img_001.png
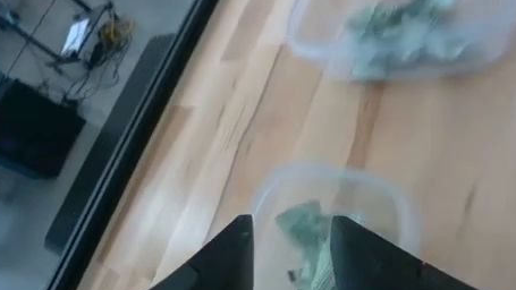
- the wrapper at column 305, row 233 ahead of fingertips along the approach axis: 0.08 metres
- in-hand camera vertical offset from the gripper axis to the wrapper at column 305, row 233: 0.05 metres down
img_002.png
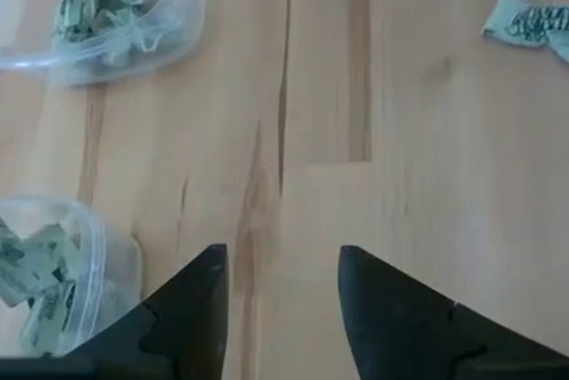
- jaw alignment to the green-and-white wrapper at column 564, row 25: 0.12 metres to the right and 0.05 metres up
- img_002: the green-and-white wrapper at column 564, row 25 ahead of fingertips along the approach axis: 0.10 metres
